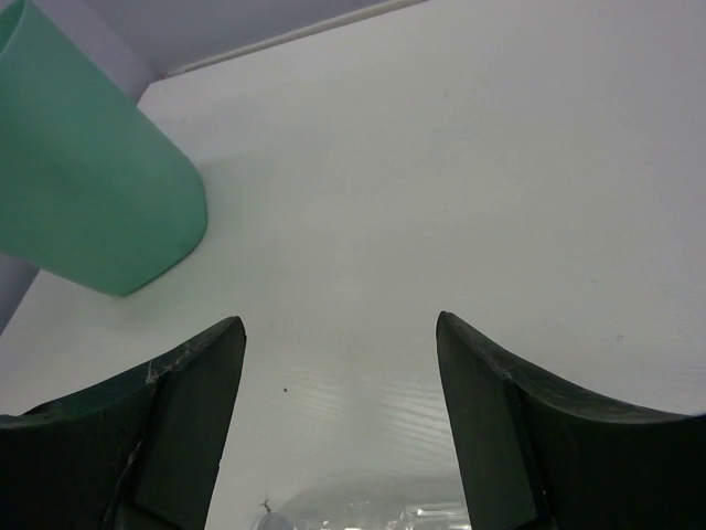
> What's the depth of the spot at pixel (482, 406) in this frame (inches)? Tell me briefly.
The spot at pixel (482, 406) sits about 3.9 in away.
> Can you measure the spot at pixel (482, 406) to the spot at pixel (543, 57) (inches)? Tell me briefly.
I'd say 17.9 in.
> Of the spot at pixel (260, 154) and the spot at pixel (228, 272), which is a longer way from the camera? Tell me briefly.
Farther: the spot at pixel (260, 154)
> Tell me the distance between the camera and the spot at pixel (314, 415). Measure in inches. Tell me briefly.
The depth is 14.2 in.
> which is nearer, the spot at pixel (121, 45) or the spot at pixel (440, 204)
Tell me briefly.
The nearer one is the spot at pixel (440, 204).
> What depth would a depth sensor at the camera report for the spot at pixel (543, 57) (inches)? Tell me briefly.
About 17.5 in from the camera.
